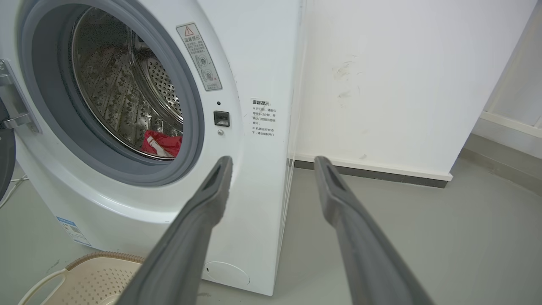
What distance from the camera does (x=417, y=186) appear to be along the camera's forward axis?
3.017ft

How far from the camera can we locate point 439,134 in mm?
799

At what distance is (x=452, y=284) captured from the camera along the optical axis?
553mm

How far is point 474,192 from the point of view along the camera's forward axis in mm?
880

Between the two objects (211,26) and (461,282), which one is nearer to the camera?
(211,26)

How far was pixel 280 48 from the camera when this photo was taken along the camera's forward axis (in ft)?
0.728

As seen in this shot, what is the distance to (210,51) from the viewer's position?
256 millimetres

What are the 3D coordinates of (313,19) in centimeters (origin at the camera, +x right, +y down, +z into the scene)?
(14.4, -43.1, 67.5)

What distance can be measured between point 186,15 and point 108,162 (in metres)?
0.351

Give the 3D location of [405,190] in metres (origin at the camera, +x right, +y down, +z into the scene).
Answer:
(0.591, 0.174, 0.894)

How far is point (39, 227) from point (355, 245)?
1.038 metres

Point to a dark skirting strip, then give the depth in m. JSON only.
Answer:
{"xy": [374, 174], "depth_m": 0.949}

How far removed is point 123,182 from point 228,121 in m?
0.293

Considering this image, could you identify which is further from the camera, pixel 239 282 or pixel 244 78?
pixel 239 282

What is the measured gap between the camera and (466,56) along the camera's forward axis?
654 mm

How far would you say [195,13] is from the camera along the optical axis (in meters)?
0.235

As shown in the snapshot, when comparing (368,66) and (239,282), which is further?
(368,66)

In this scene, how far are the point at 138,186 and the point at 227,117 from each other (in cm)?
27.1
